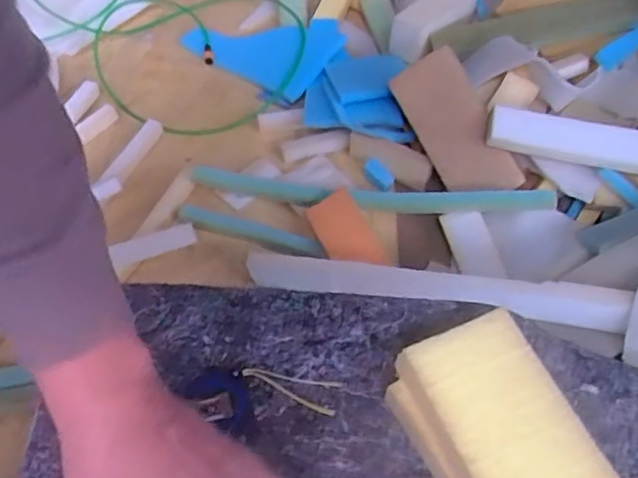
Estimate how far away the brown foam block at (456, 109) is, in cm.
125.8
